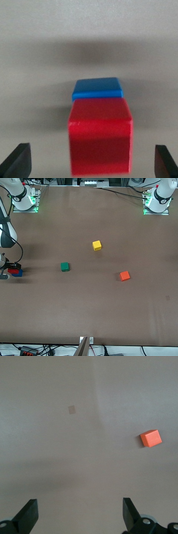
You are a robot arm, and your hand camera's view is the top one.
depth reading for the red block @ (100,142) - 6.4 inches
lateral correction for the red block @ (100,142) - Right: 0.2 inches
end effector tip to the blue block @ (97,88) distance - 2.7 inches
